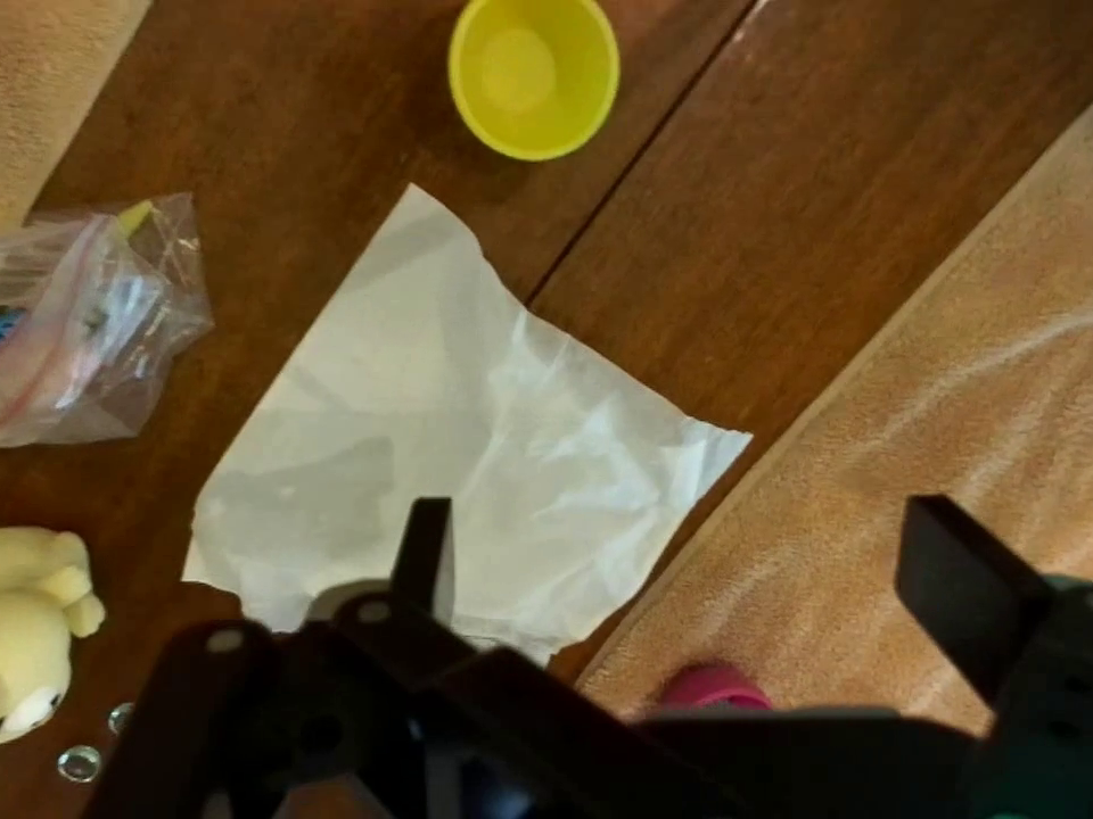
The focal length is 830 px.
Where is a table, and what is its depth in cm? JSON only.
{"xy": [790, 263], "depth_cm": 37.1}
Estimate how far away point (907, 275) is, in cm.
38.2
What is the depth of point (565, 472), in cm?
38.1
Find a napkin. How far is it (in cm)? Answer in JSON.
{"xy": [461, 422], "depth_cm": 37.1}
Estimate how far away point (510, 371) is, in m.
0.361
